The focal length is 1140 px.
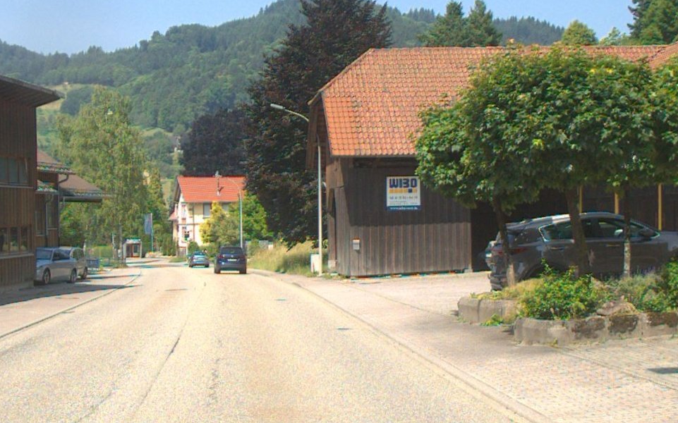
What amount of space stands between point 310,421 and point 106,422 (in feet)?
5.89

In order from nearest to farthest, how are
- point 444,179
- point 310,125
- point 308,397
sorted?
point 308,397, point 444,179, point 310,125

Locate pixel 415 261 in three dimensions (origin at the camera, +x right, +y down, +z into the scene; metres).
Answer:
(2.98, 1.86, 44.52)

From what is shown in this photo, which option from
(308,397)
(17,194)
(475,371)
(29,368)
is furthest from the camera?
(17,194)

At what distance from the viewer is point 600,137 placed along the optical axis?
49.9ft

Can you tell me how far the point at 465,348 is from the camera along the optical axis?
55.0ft

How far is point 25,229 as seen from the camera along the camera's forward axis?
1669 inches

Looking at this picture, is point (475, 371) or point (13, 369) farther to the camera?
point (13, 369)

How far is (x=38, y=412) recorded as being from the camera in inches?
418

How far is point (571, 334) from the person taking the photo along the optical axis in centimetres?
1575

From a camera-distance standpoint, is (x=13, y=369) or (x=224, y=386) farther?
(x=13, y=369)

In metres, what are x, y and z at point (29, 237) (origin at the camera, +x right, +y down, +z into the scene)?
(-11.68, 0.92, 42.39)

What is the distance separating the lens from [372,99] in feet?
150

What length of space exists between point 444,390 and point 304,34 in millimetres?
47762

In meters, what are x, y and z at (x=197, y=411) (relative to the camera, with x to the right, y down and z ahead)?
(-1.33, 1.80, 10.66)

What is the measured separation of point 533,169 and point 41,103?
99.6 feet

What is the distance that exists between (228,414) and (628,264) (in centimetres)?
1204

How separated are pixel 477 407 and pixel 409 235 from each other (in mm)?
33473

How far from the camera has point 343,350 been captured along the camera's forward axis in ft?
56.0

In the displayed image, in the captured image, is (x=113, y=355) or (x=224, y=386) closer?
(x=224, y=386)

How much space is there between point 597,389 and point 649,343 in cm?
377

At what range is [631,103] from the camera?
15448mm

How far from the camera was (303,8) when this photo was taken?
60.7 m
